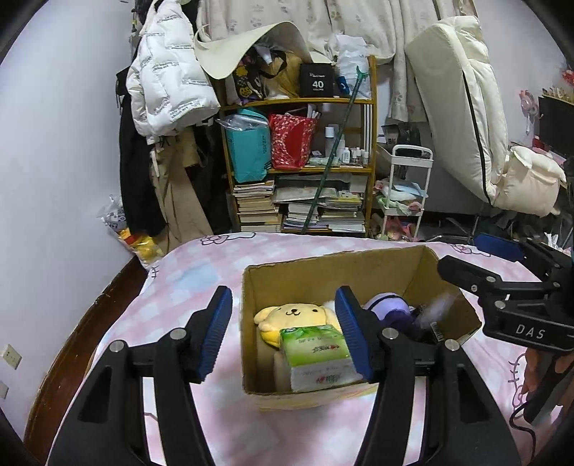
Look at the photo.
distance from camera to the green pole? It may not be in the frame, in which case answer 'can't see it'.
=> roughly 849 millimeters
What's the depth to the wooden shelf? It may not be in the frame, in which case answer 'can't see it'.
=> roughly 967 millimeters
